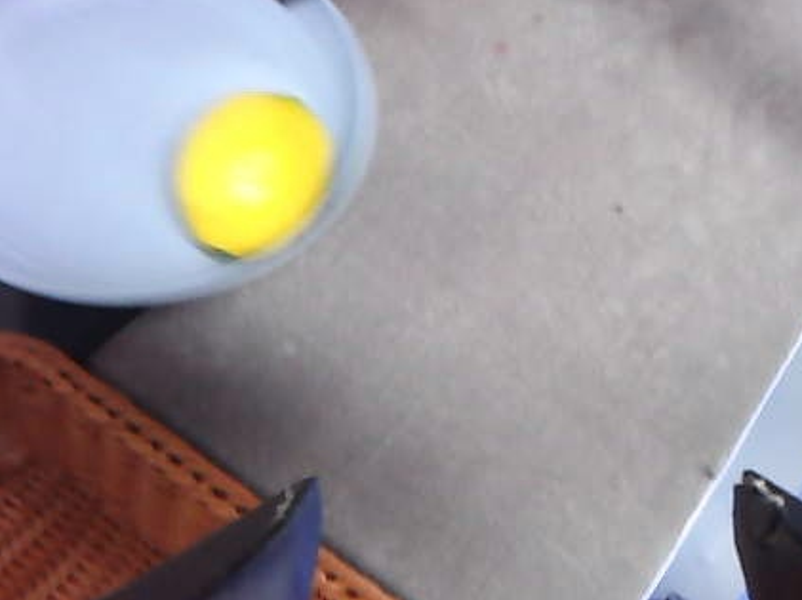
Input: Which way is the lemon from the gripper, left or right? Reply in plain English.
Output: To grasp the lemon, the jaws have to slide left.
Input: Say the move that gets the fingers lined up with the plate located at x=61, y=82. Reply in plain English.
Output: Depth aside, aligning with the plate needs a move of 252 mm to the left and 32 mm up.
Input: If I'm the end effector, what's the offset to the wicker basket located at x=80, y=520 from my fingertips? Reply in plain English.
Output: From the current fingertip position, the wicker basket is reached by moving 196 mm to the left, 140 mm down and 211 mm forward.
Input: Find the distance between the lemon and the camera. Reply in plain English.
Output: The camera depth at the lemon is 418 mm.
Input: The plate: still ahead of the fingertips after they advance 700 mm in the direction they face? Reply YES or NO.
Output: NO
